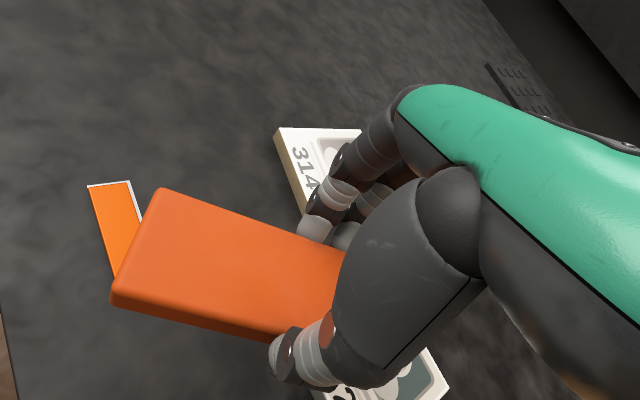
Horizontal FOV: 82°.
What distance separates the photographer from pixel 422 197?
0.099m

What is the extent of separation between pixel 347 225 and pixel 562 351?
0.166 meters

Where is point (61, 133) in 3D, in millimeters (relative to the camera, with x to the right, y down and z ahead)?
(-238, -61, 343)

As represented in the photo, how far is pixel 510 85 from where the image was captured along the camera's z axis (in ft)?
3.246

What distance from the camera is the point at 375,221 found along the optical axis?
0.348 ft

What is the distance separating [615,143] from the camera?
0.081 m

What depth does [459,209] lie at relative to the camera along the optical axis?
9.0 cm

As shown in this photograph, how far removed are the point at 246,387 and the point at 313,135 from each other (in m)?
0.300

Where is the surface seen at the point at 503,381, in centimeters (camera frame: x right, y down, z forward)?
(23.5, 23.3, 47.6)

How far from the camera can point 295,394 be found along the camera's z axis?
1.105 ft

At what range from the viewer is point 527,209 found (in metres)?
0.076

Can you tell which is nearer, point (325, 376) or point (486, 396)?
point (325, 376)

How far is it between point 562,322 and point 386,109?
4.61 inches

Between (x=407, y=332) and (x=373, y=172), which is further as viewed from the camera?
(x=373, y=172)

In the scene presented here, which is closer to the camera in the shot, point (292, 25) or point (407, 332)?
point (407, 332)

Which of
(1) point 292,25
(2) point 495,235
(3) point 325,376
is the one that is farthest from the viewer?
(1) point 292,25

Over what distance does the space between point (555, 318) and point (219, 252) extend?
155mm

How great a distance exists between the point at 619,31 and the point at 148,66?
154.8 cm

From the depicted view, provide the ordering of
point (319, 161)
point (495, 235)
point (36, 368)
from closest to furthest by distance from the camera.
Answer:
1. point (495, 235)
2. point (36, 368)
3. point (319, 161)

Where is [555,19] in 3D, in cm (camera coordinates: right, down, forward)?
(94.6, -72.5, 149.2)

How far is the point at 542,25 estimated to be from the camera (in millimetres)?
1529

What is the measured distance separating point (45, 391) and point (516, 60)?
135.1 cm

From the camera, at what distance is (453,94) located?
0.123 m
